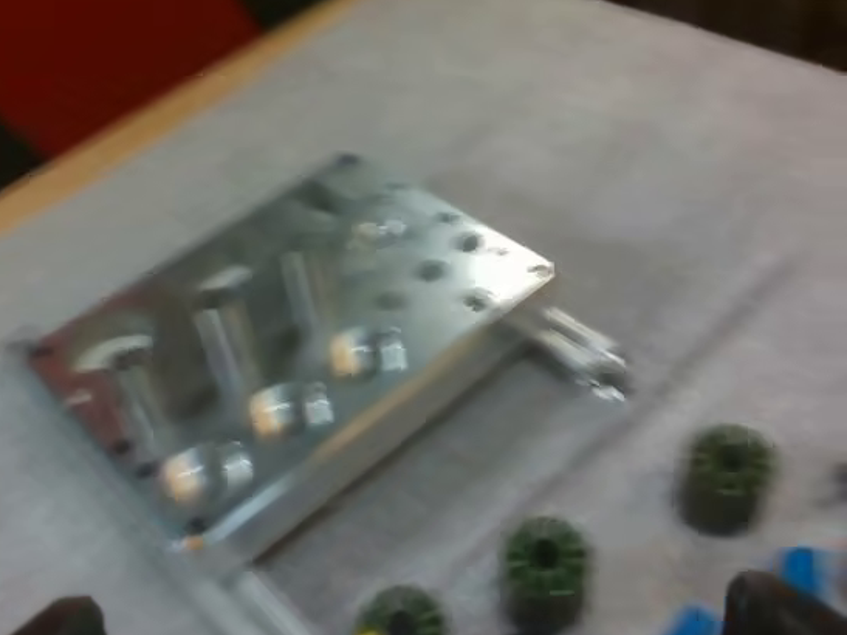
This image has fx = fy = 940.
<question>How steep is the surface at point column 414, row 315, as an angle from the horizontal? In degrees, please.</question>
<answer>Approx. 1 degree</answer>
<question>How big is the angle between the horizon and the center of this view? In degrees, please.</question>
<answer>Approx. 45 degrees</answer>
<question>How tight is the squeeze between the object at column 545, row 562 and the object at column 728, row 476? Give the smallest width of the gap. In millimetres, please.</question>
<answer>Approx. 57 millimeters</answer>
